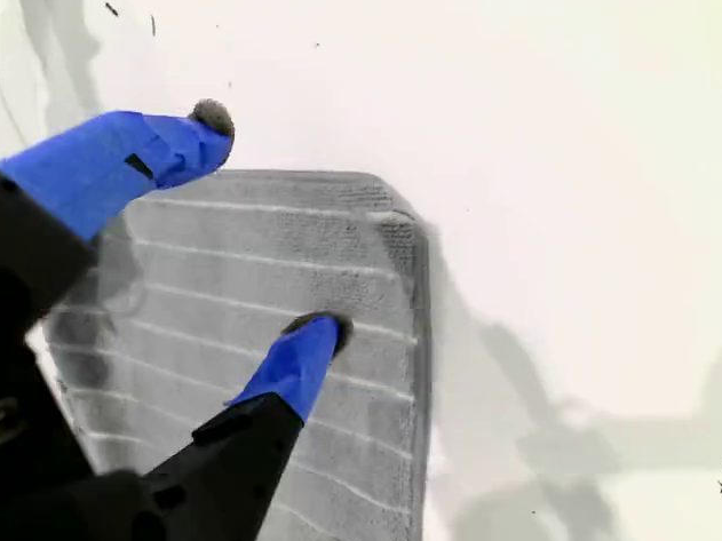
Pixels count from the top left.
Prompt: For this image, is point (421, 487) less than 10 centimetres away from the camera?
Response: No

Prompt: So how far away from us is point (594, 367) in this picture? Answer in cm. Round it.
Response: 18 centimetres

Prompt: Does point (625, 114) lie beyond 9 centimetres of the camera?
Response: Yes

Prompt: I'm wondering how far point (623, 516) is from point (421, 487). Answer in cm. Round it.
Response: 8 centimetres

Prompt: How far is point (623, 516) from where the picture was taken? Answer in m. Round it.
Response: 0.18 metres

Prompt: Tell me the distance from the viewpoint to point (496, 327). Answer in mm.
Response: 198 millimetres

